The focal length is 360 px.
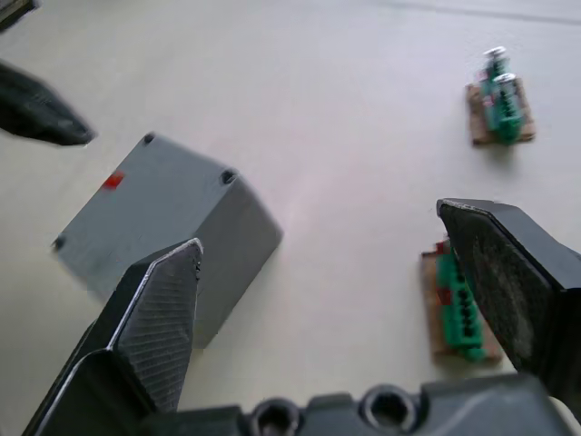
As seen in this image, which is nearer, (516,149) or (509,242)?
(509,242)

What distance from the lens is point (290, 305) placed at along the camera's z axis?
164 millimetres

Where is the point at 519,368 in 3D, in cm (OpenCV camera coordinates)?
(4.5, 3.0, 6.9)

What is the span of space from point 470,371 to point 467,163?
0.310 feet

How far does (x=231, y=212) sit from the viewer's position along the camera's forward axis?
0.476 feet

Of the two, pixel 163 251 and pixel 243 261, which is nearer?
pixel 163 251

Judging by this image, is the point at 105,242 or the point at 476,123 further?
the point at 476,123

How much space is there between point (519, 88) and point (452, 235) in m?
0.14

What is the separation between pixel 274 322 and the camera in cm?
16.3

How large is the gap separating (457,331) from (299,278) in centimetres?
7.0

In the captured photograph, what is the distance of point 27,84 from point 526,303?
8.17 inches

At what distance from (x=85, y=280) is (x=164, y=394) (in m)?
0.09

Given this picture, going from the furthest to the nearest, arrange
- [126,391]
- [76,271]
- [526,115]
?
[526,115] → [76,271] → [126,391]

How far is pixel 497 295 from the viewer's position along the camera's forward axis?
7.5cm

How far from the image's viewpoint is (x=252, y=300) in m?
0.17

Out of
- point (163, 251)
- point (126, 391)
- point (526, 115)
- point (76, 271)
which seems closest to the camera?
point (126, 391)

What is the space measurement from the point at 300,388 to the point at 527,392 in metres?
0.11

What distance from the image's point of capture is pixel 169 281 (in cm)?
8.0

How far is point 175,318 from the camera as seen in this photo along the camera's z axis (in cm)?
7.9

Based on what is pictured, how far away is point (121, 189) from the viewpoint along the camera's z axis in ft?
0.51

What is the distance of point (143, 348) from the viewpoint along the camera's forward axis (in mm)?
66

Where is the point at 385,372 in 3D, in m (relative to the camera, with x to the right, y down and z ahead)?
(0.037, 0.061, 0.138)

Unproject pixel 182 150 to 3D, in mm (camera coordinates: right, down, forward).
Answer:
(-47, -28, 154)
